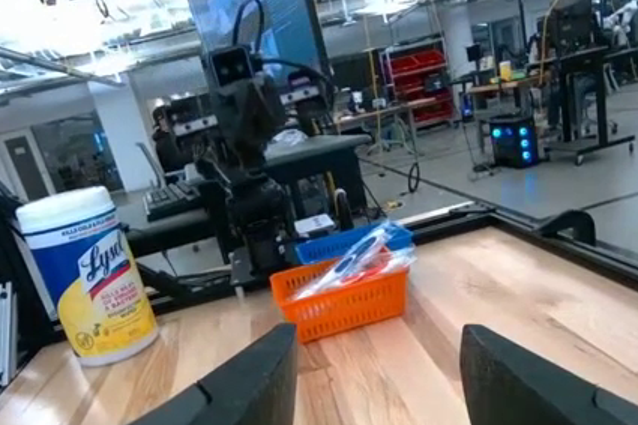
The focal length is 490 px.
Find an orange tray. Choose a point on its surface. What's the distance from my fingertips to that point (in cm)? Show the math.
Where the fingertips would meet: at (381, 343), depth ≈ 10.9 cm
Orange tray: at (368, 302), depth ≈ 52.8 cm
Forward = object depth - fingertip depth = 52.8 - 10.9 = 41.9 cm
Right of the fingertips ≈ 2.7 cm
Down from the fingertips ≈ 2.7 cm
Total distance = sqrt(forward^2 + right^2 + down^2) = sqrt(41.9^2 + 2.7^2 + 2.7^2) = 42.1 cm
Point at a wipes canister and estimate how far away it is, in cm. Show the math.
Location: (71, 230)
Edge pixels: (59, 194), (118, 359)
Size in the image = sqrt((118 - 59)^2 + (359 - 194)^2) = 175 px
Physical size ≈ 21.1 cm
Depth = focal length * physical size / size in the image = 490 * 21.1 / 175 = 59.1 cm
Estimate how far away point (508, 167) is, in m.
4.854
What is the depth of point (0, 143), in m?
4.545
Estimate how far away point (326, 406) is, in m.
0.427
